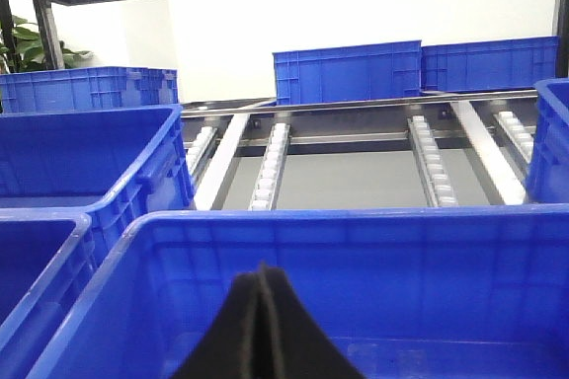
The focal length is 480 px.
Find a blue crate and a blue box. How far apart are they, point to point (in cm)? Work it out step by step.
Blue crate: at (378, 71), depth: about 135.5 cm
Blue box: at (93, 87), depth: about 155.0 cm
Gap in the image plane: about 86.2 cm
Depth gap = 155.0 - 135.5 = 19.5 cm
Distance = sqrt(gap in the image plane^2 + depth gap^2) = sqrt(86.2^2 + 19.5^2) = 88.4 cm
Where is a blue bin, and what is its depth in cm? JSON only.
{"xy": [12, 273], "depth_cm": 55.8}
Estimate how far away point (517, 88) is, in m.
1.542
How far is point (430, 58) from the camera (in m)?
1.556
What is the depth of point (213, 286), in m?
0.514
